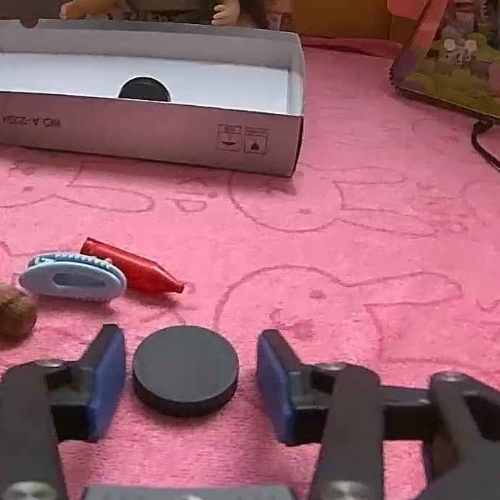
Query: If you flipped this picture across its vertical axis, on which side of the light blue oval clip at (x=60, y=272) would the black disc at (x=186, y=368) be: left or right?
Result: left
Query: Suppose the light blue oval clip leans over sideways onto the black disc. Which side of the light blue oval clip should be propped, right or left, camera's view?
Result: right
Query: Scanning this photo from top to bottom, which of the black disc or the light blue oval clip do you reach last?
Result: the black disc
